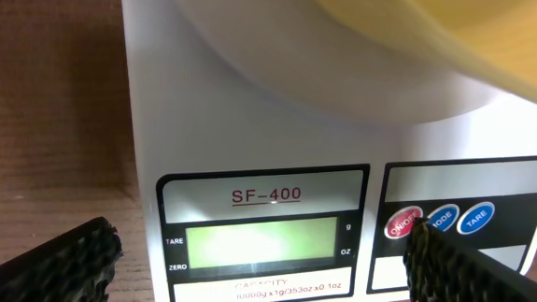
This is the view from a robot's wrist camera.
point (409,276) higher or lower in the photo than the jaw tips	Lower.
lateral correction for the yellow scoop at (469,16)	Right.
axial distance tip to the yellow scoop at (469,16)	0.01 m.
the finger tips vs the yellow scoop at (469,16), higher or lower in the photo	Lower.
